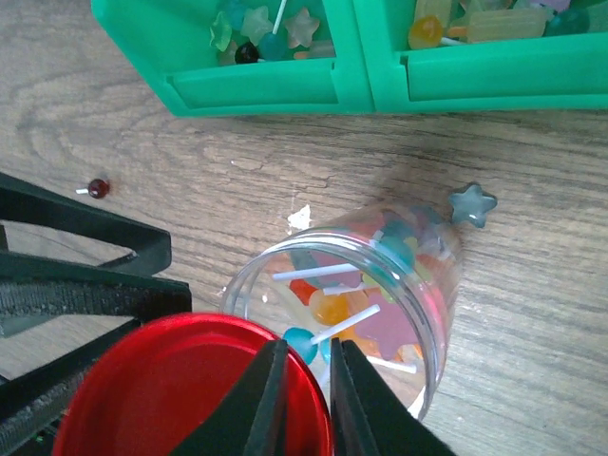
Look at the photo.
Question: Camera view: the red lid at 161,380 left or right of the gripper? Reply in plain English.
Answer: Confirmed: left.

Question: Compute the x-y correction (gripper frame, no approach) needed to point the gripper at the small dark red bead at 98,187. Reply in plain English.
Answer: Move 16.3 centimetres left and 2.2 centimetres down.

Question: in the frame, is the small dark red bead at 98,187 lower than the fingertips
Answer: No.

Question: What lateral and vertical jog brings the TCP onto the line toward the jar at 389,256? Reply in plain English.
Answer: It needs 2.4 centimetres right and 1.7 centimetres up.

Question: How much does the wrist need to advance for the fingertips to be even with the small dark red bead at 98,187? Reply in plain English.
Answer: About 19.9 centimetres, forward only.

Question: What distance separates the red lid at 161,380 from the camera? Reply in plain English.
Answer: Its depth is about 9.7 centimetres.

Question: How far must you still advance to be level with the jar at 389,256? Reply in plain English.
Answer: 2.5 centimetres more.

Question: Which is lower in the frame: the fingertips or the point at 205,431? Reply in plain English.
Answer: In the frame, the point at 205,431 appears lower than the fingertips.

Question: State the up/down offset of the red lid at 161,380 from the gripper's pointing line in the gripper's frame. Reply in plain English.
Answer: Offset is 0.6 centimetres down.

